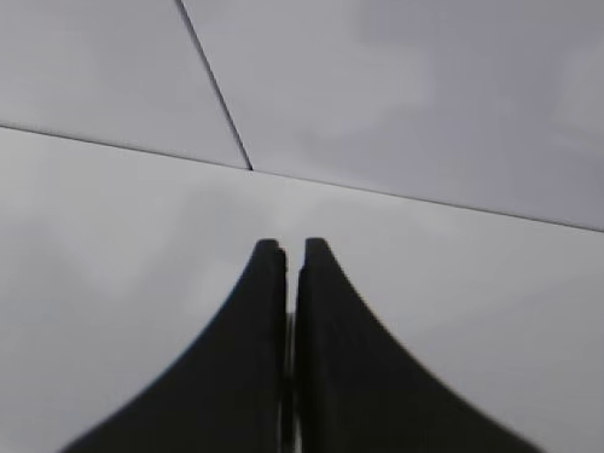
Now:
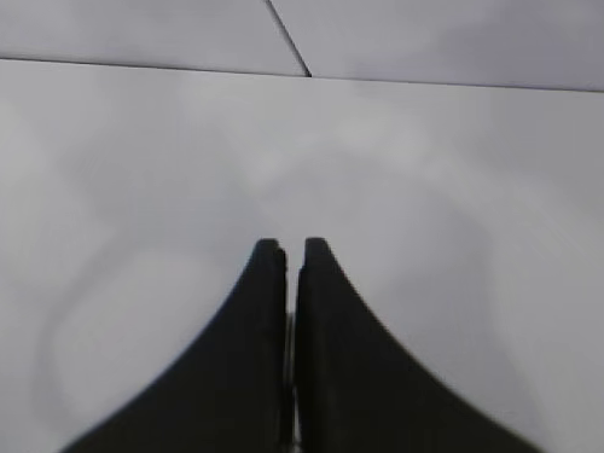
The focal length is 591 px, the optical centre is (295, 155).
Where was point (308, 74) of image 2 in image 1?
[250, 167]
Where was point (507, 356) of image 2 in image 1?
hidden
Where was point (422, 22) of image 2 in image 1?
[350, 140]
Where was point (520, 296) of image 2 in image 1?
hidden
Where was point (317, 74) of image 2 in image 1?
[258, 168]
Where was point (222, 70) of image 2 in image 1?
[173, 155]
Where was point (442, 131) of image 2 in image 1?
[360, 229]
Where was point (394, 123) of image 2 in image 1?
[321, 219]
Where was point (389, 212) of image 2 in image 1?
hidden
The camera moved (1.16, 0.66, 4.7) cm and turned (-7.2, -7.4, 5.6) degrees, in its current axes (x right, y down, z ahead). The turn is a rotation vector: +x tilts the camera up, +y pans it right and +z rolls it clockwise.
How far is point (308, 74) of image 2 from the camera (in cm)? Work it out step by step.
Match in image 1: (250, 167)
Lens distortion: small
With the camera's turn undone = (250, 167) rotated by (7.2, 7.4, -5.6) degrees = (324, 93)
Disparity in y = 93 - 74 = 19 px
Pixels from centre = 93 - 155 = -62 px
Depth = (focal length * move down - pixels from centre * move ahead) / disparity = (591 * 0.66 - (-62) * 4.7) / 19 = (390.06 - (-291.4)) / 19 = 681.46 / 19 = 35.9 cm
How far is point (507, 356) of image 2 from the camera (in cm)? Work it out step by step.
Match in image 1: hidden, so can't triangulate
Estimated depth ~ 24.7 cm
